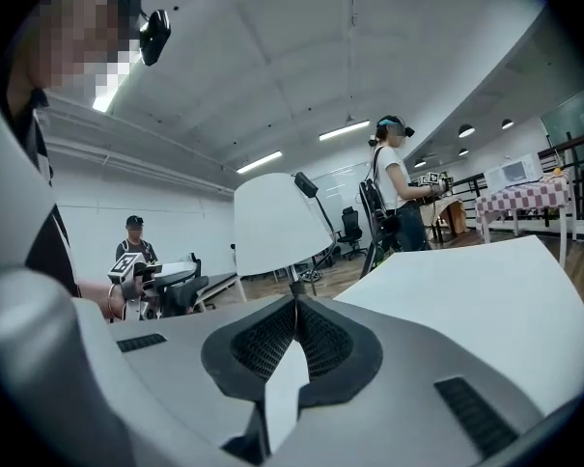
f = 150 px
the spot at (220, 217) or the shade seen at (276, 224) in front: shade seen at (276, 224)
